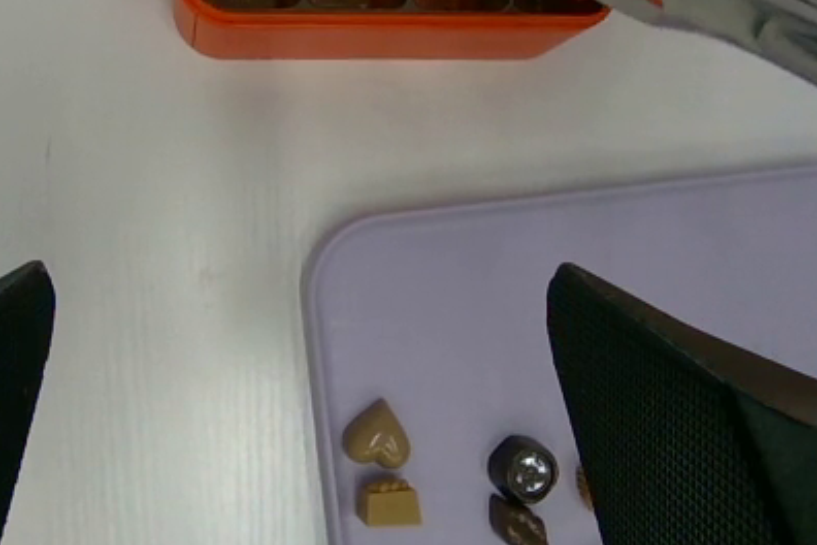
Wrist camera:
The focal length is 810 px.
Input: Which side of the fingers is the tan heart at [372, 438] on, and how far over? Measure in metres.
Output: 0.027 to the right
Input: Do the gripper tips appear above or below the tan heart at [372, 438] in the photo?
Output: above
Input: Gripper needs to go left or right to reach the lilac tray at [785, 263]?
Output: right
